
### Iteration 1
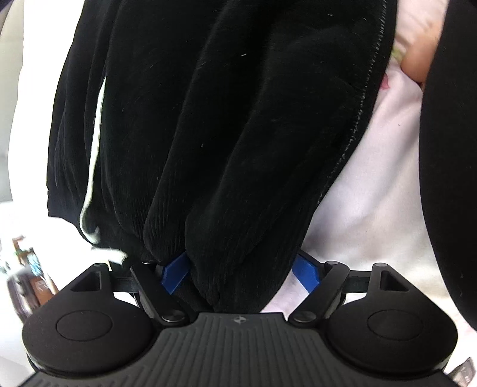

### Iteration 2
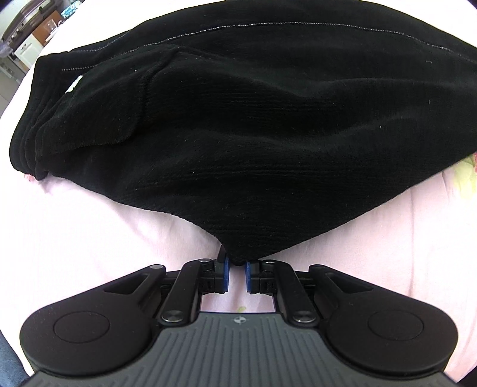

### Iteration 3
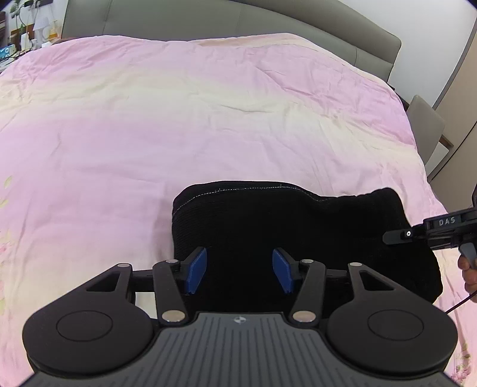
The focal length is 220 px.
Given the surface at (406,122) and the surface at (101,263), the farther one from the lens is the surface at (406,122).
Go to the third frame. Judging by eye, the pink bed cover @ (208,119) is 43 centimeters from the camera.
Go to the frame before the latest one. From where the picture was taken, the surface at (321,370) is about 4 centimeters away.
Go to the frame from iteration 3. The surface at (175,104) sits 44 centimeters from the camera.
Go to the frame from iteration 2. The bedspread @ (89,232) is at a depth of 15 centimeters.
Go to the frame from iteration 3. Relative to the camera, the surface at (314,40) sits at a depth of 84 centimeters.
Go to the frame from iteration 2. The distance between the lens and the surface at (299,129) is 12 centimeters.
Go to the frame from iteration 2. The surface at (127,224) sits 15 centimeters from the camera.
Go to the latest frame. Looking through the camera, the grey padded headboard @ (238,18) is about 76 centimeters away.
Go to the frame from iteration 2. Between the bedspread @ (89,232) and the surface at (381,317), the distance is 19 centimeters.
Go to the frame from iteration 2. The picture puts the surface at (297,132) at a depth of 12 centimeters.
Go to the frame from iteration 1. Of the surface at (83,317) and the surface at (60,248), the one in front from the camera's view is the surface at (83,317).
